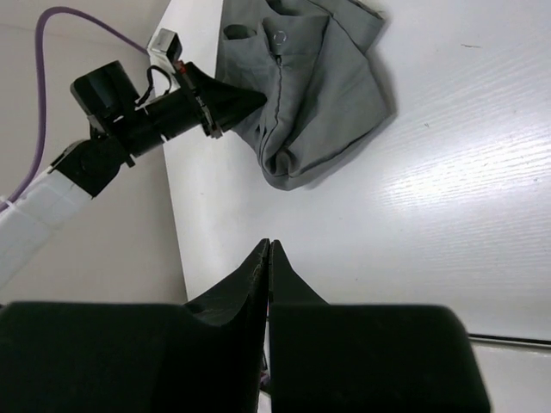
**For this photo, is the surface at [456, 140] or the surface at [330, 172] closer to the camera?**
surface at [456, 140]

**Distance of the surface at [538, 348] from the lens (cm)? Leave out the unit.**
26.1

**Is the surface at [63, 98] farther from the camera than the surface at [519, 205], or is it the other way around?**
surface at [63, 98]

**what is distance of the surface at [378, 283] to the camera
Give it in cm. Leave out the unit.**
37.5

